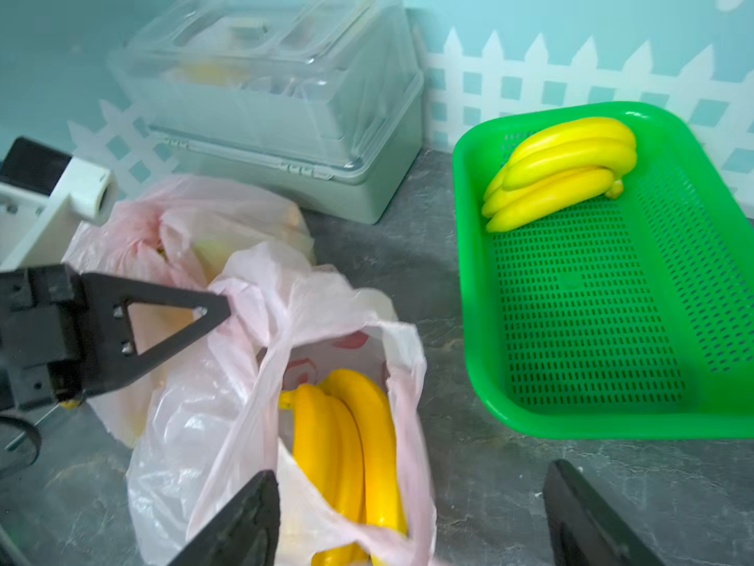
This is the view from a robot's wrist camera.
(1) I need to line up with the green basket at (644, 429). How far sideways? [inches]
Solution: Right: 7.0 inches.
(2) Measured only along the gripper's pointing direction, how far away from the fingertips is the green basket at (644, 429)? [inches]
Solution: About 5.2 inches.
